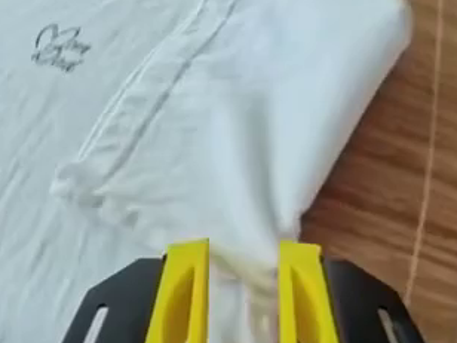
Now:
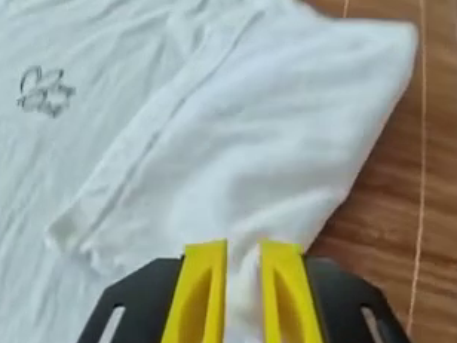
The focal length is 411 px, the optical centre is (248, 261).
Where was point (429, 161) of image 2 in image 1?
[438, 136]
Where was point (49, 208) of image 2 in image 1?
[55, 158]
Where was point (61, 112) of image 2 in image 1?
[75, 67]
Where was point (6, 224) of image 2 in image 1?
[11, 172]
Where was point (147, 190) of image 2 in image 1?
[153, 143]
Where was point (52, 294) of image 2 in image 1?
[51, 240]
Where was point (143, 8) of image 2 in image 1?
out of view
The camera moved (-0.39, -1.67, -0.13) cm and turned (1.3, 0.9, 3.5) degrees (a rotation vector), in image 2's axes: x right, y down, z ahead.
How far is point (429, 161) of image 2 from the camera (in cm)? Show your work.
In image 1: (438, 136)
Lens distortion: too large to triangulate
Depth by eye ≈ 24.4 cm
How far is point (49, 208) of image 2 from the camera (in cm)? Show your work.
In image 1: (55, 158)
Lens distortion: too large to triangulate
Depth by eye ≈ 21.3 cm
